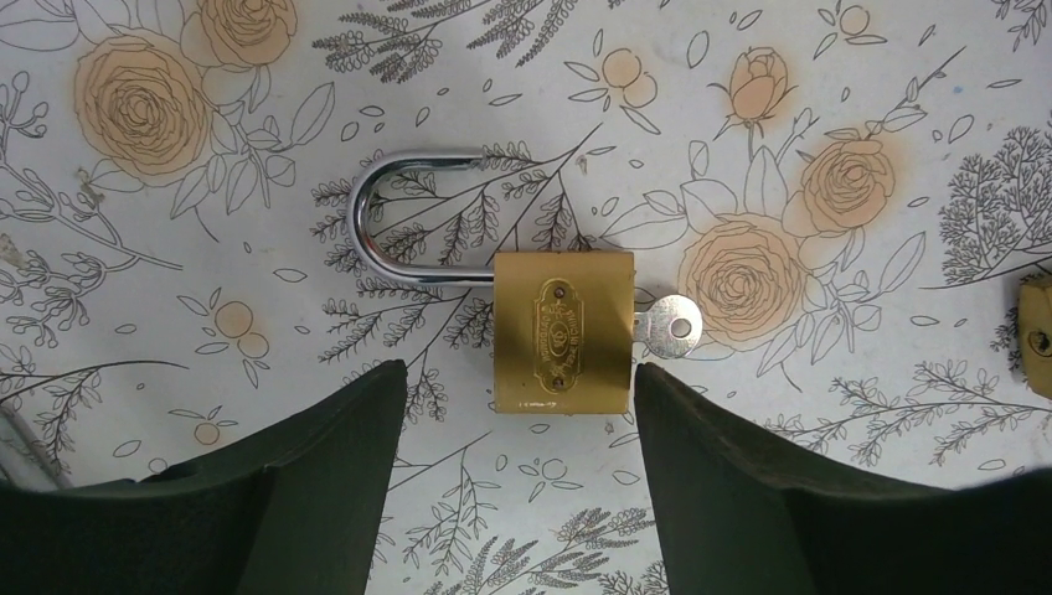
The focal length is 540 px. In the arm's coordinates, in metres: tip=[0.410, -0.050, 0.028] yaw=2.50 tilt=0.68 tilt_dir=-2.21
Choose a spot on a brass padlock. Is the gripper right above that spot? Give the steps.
Brass padlock: at (567, 321)
Spot straight below the gripper: (520, 368)
Error right in the picture ≈ 0.013 m
Error up in the picture ≈ 0.014 m
Picture right, in the arm's axes = (cos(yaw), sin(yaw)) = (cos(2.50), sin(2.50)) = (-0.801, 0.598)
Picture up, in the arm's axes = (-sin(yaw), cos(yaw)) = (-0.598, -0.801)
Move = error right × picture right + error up × picture up = 0.013 × (-0.801, 0.598) + 0.014 × (-0.598, -0.801) = (-0.019, -0.003) m
Target = tip + move = (0.410, -0.050) + (-0.019, -0.003) = (0.391, -0.053) m
Distance to move = √((-0.019)² + (-0.003)²) = 0.019 m
Lined up (within 0.02 m)? 0.019 < 0.02, so yes
